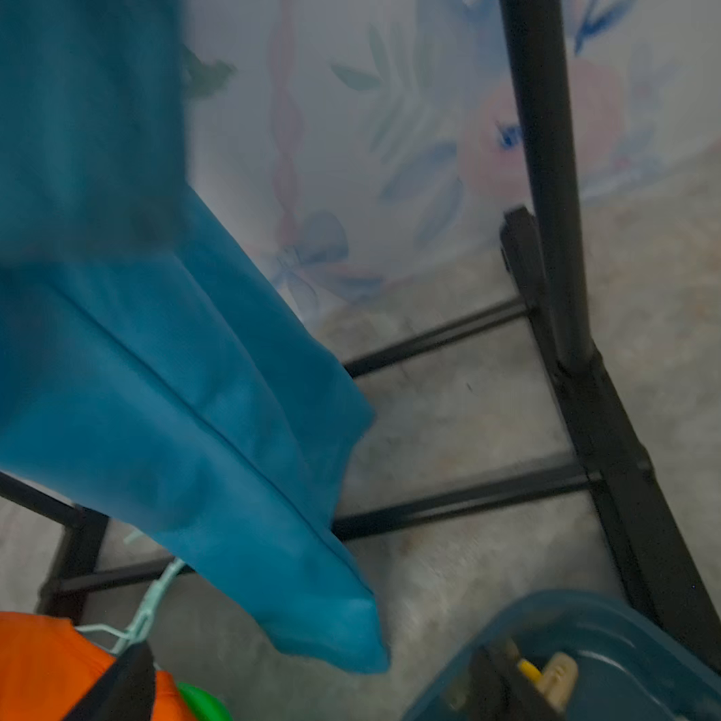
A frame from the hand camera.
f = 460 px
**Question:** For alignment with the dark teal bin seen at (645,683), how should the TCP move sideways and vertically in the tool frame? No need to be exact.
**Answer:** 18 centimetres to the right, 15 centimetres down

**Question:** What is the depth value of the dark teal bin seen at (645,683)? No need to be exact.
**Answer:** ~25 centimetres

